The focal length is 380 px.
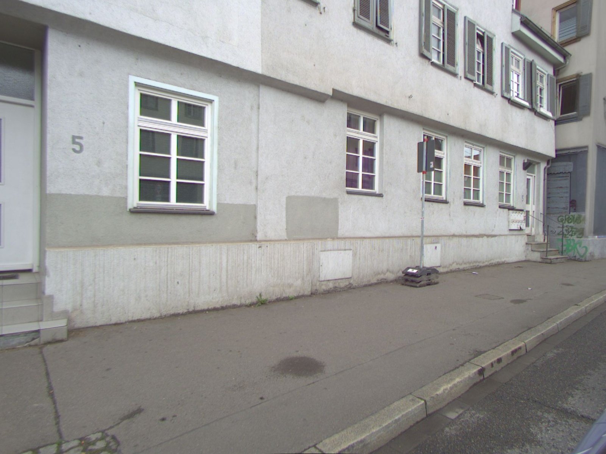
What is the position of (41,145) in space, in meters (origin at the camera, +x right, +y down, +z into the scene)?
(-3.17, -0.96, 4.68)

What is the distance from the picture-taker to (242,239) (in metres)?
5.91

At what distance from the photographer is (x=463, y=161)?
991 cm

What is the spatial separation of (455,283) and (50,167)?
720 cm

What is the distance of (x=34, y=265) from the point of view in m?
4.80

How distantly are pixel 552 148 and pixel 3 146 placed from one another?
1501 centimetres

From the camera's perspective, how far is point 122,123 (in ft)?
16.0

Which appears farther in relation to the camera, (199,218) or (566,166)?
(566,166)

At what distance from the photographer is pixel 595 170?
42.3 ft

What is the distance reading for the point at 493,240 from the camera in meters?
10.8

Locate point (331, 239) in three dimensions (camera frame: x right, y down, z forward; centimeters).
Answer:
(54, 23, 690)

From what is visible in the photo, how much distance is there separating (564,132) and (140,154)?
1470 cm

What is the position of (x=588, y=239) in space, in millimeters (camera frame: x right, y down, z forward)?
(10076, 422, 12905)

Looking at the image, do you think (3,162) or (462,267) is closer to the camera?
(3,162)

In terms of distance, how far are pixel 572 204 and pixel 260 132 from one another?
12.9 metres

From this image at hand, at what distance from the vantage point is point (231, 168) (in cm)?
583

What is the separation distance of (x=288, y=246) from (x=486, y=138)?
24.7ft

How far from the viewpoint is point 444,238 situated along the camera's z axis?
30.3 ft

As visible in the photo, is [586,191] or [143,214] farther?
[586,191]

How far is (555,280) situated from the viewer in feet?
27.7

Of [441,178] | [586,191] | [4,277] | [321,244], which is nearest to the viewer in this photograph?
[4,277]

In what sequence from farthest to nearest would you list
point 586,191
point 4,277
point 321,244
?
1. point 586,191
2. point 321,244
3. point 4,277

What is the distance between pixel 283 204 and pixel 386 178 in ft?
8.94
